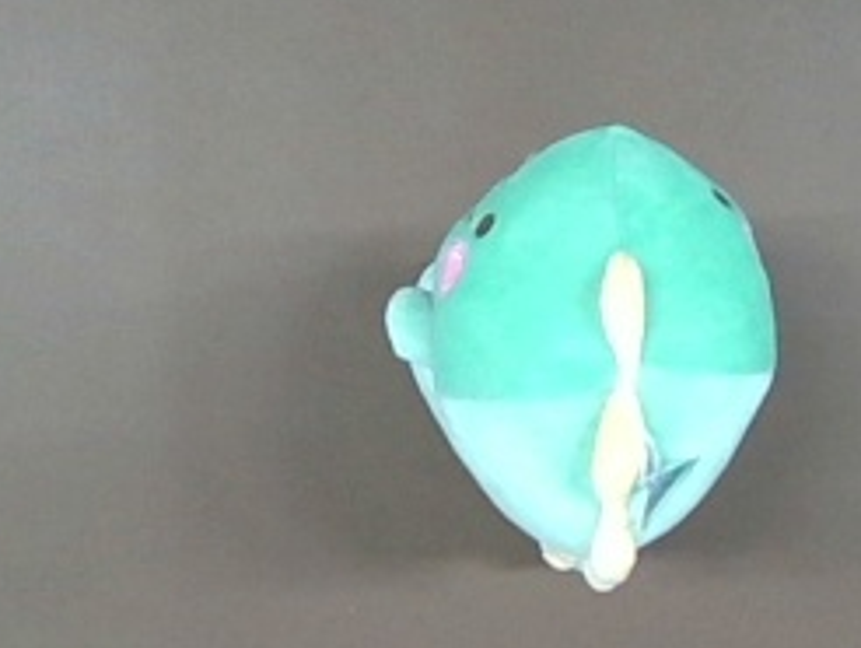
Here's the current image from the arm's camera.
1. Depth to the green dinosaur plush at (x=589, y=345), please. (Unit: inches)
14.6 in.
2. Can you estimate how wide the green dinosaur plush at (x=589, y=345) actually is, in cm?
11.1 cm.
